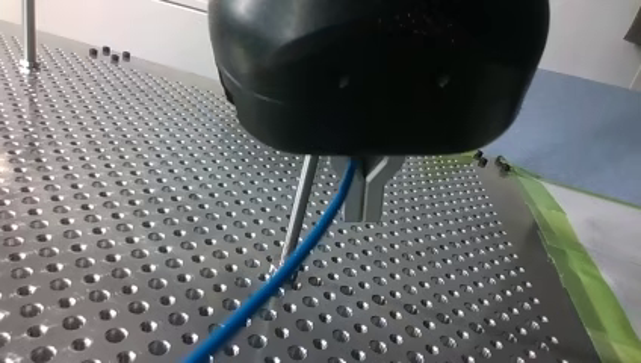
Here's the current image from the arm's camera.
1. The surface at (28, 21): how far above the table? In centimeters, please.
Its height is 4.8cm.
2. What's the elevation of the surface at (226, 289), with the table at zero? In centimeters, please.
Its height is 0.0cm.
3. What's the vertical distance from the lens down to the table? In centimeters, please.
It's 16.2cm up.
